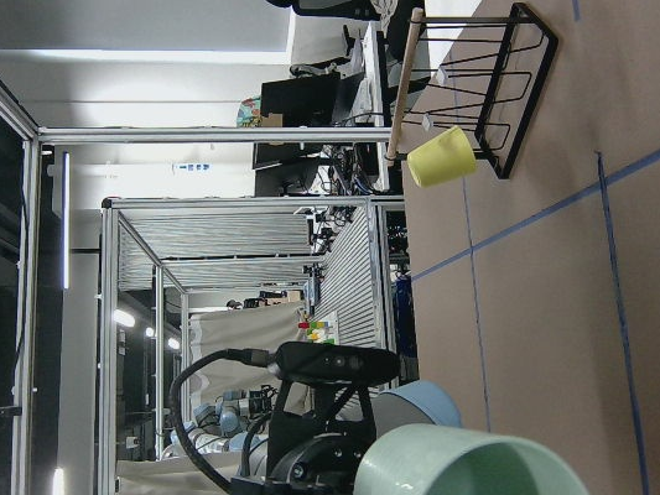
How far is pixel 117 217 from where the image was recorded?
6.535 ft

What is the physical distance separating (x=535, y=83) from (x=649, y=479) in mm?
505

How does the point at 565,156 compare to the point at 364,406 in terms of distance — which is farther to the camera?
the point at 565,156

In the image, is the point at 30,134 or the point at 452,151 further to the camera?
the point at 30,134

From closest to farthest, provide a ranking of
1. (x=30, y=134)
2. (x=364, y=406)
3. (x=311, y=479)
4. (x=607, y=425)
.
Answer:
(x=311, y=479)
(x=364, y=406)
(x=607, y=425)
(x=30, y=134)

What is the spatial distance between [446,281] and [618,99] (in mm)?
608

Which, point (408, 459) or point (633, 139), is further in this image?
point (633, 139)

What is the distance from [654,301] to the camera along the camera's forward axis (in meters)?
0.591

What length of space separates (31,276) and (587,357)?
3.795 feet

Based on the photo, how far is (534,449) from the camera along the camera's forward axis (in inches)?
11.81

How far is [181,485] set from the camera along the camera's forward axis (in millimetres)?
1791

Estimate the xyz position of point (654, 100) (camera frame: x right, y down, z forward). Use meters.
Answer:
(0.323, -0.146, 0.580)

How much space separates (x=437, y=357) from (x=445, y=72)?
59.7 cm

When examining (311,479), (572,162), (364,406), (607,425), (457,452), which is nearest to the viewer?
(457,452)

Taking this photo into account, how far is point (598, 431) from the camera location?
2.265 feet

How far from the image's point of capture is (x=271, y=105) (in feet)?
7.457

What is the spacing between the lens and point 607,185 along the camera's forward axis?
0.659 metres

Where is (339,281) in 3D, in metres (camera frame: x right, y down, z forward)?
(0.046, 0.160, 2.685)

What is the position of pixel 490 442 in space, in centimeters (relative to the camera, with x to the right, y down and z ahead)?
(8.2, 9.9, 29.2)

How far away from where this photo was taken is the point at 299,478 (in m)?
0.347

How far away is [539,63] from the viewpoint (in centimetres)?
79.5

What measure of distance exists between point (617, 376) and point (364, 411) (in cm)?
39.2

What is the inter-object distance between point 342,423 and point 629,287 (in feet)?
1.305
